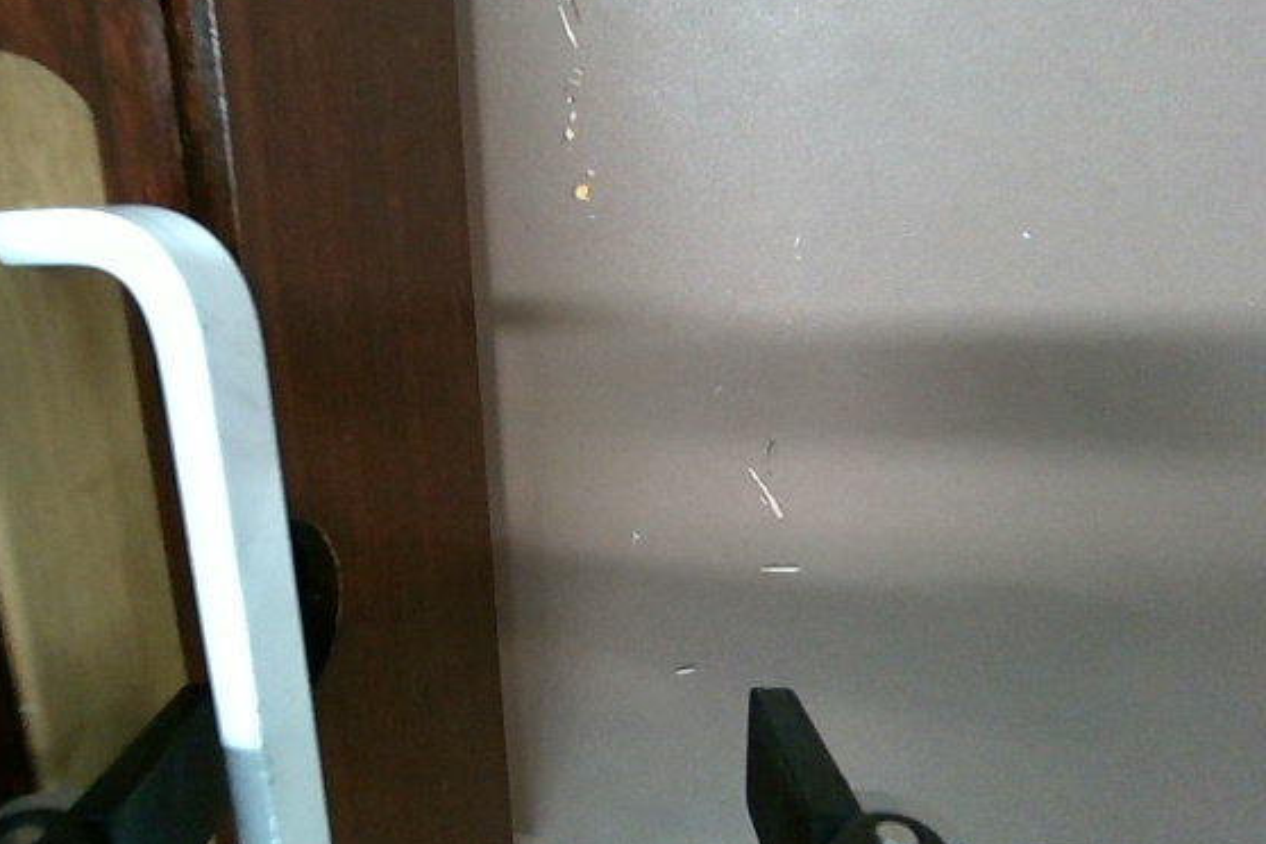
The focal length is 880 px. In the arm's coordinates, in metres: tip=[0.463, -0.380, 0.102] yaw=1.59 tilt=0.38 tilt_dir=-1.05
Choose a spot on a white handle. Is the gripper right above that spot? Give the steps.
White handle: at (184, 280)
Where the gripper would land: (635, 484)
Gap right in the image ≈ -0.021 m
Gap up in the image ≈ 0.086 m
Image right, in the arm's axes = (cos(yaw), sin(yaw)) = (cos(1.59), sin(1.59)) = (-0.019, 1.000)
Image up, in the arm's axes = (-sin(yaw), cos(yaw)) = (-1.000, -0.019)
Move = gap right * image right + gap up * image up = -0.021 * (-0.019, 1.000) + 0.086 * (-1.000, -0.019) = (-0.086, -0.023) m
Target = tip + move = (0.463, -0.380) + (-0.086, -0.023) = (0.377, -0.403) m
Distance to move = sqrt((-0.086)^2 + (-0.023)^2) = 0.089 m
Lined up (within 0.02 m)? 0.089 >= 0.02, so no
